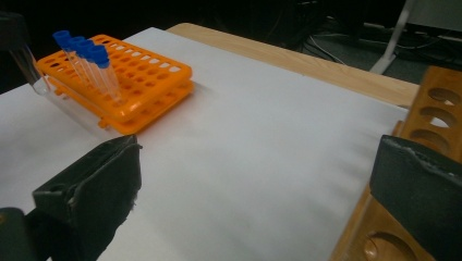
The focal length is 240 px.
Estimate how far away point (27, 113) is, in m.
0.362
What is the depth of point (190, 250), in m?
0.202
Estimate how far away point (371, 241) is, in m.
0.118
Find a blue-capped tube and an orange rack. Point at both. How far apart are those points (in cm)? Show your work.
Blue-capped tube: at (98, 52), depth ~ 22.9 cm
Orange rack: at (156, 85), depth ~ 30.1 cm
Difference across the image ~ 3.9 cm
Depth difference = 30.1 - 22.9 = 7.2 cm
Distance = sqrt(difference across the image**2 + depth difference**2) = sqrt(3.9**2 + 7.2**2) = 8.2 cm
